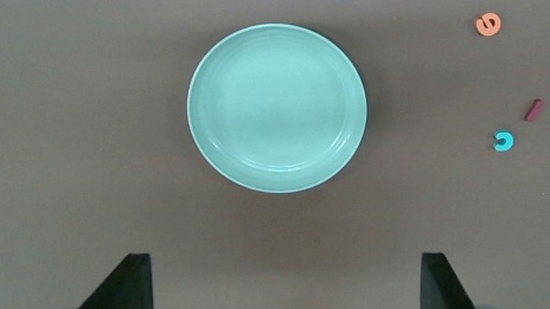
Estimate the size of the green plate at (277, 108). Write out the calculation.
Actual size: about 19.7 cm
Opposite edges: (187, 108), (366, 108)
Apparent size = 366 - 187 = 179 px
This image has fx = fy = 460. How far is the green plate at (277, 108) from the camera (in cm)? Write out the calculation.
Distance = focal length * actual size / apparent size = 460 * 19.7 / 179 = 50.6 cm
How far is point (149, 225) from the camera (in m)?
0.58
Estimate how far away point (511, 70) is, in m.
0.52
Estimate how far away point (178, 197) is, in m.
0.56
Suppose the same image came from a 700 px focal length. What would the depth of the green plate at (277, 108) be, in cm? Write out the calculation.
Distance = focal length * actual size / apparent size = 700 * 19.7 / 179 = 77.0 cm
